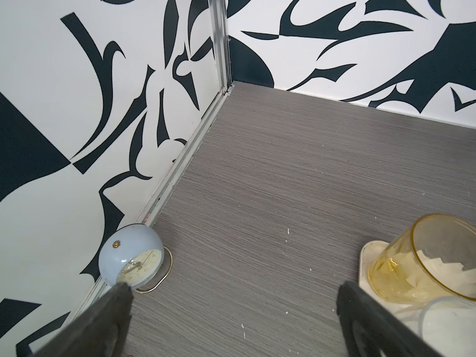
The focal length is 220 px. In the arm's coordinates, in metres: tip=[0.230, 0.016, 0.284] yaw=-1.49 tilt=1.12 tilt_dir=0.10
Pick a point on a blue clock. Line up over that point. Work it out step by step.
Blue clock: pixel (132, 264)
Where the gripper would land: (237, 334)
Offset right in the picture ≈ -0.144 m
Offset up in the picture ≈ 0.073 m
Picture right, in the arm's axes = (cos(yaw), sin(yaw)) = (cos(-1.49), sin(-1.49)) = (0.081, -0.997)
Picture up, in the arm's axes = (-sin(yaw), cos(yaw)) = (0.997, 0.081)
Move = offset right × picture right + offset up × picture up = -0.144 × (0.081, -0.997) + 0.073 × (0.997, 0.081) = (0.061, 0.149) m
Goal = tip + move = (0.230, 0.016) + (0.061, 0.149) = (0.291, 0.165) m
Length of the move = √(0.061² + 0.149²) = 0.161 m
Lined up before the move (within 0.02 m)? 0.161 ≥ 0.02, so no
